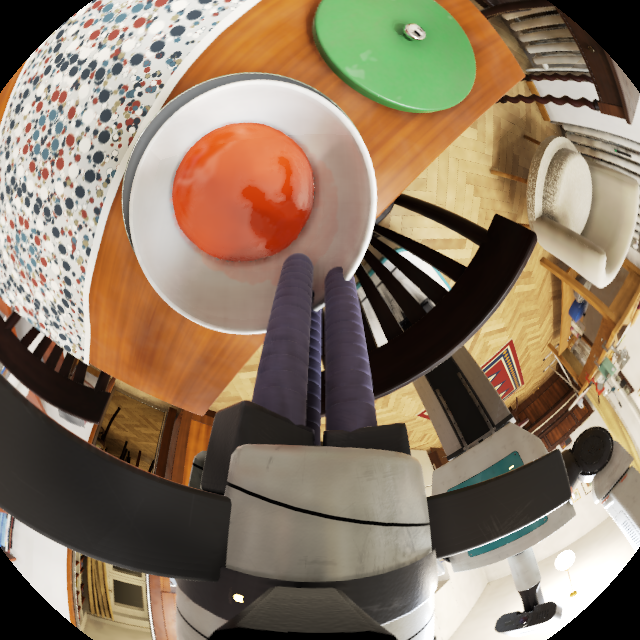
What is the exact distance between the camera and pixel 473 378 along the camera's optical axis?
653 mm

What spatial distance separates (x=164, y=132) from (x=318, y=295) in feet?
0.464

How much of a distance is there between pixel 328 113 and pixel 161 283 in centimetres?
14.1

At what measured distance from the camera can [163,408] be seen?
1.575 m

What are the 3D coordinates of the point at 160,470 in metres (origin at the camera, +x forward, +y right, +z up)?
(1.166, -1.131, -1.067)

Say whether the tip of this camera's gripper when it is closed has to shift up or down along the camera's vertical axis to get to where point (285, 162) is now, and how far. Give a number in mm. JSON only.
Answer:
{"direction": "up", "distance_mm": 77}

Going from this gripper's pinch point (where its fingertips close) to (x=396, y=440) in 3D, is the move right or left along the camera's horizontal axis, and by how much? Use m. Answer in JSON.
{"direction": "right", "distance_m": 0.024}

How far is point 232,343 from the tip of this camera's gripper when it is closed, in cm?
20.0

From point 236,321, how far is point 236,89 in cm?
14.1

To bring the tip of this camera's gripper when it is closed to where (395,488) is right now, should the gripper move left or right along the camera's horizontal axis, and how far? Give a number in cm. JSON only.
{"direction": "right", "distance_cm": 1.7}

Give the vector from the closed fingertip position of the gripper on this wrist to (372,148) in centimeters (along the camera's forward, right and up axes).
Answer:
(3.9, 5.2, 13.6)

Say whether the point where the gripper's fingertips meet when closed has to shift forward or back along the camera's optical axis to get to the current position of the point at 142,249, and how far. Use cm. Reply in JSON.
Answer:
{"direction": "back", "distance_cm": 1.9}

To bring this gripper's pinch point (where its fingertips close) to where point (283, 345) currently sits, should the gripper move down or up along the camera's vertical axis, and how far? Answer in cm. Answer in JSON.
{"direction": "down", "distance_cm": 3.4}

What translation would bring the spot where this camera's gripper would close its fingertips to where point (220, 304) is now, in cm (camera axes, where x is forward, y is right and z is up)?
(1.1, -6.5, -1.5)

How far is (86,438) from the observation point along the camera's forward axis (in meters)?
0.883

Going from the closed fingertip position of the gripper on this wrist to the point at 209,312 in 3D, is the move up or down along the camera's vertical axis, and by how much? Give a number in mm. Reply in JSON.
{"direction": "down", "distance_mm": 21}

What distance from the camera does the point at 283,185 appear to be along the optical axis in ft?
0.457

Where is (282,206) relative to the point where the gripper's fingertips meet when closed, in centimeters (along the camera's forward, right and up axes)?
(0.9, -2.3, 5.2)

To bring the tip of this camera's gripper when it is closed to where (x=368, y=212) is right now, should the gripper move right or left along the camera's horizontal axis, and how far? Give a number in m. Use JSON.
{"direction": "right", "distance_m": 0.026}

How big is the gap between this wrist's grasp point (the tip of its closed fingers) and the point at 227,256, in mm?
74
